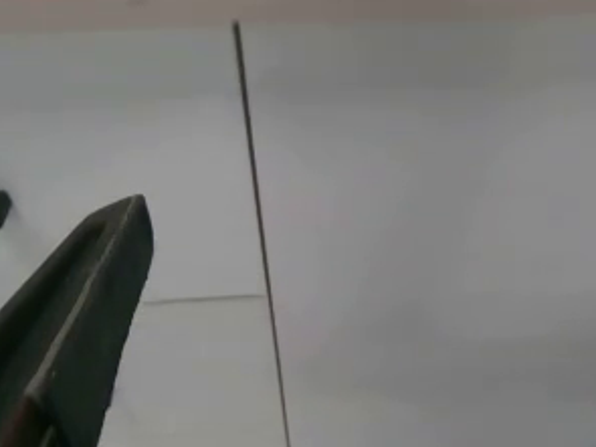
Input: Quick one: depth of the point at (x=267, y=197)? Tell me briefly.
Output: About 38.4 cm from the camera.
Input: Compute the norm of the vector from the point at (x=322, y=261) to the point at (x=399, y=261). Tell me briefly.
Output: I get 5.2 cm.
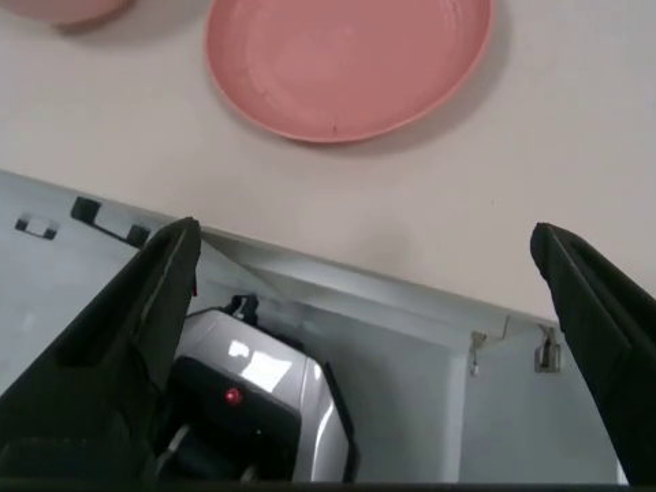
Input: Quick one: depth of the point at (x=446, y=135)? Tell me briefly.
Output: About 27.2 cm from the camera.
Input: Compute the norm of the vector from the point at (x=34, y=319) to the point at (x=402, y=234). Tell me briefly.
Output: I get 125.9 cm.
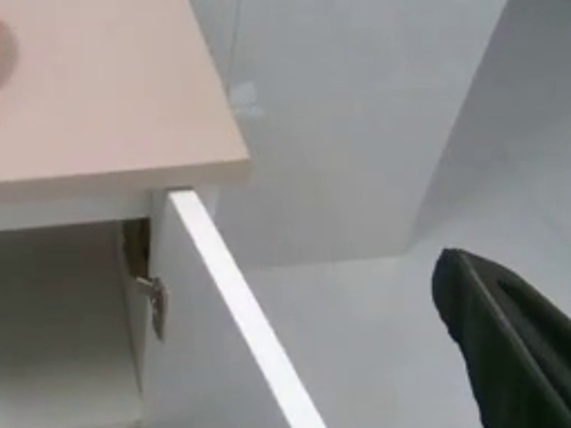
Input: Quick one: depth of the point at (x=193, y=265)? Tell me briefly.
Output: About 47.5 cm from the camera.
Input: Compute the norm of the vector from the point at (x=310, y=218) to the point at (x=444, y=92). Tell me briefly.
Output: I get 31.8 cm.
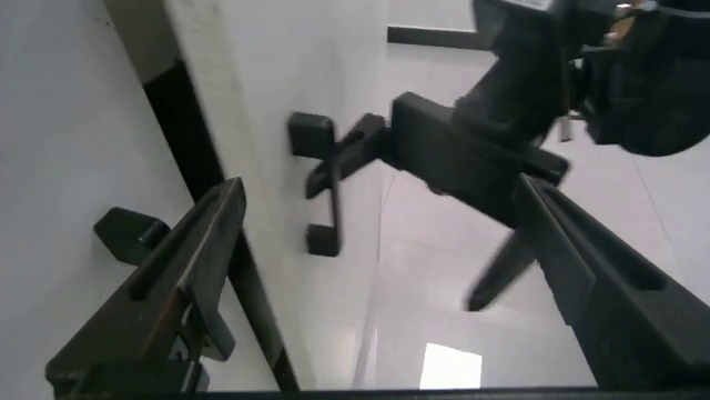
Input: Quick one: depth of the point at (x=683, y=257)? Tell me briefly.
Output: About 89.1 cm from the camera.
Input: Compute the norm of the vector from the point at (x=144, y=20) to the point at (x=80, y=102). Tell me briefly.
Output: I get 4.2 cm.
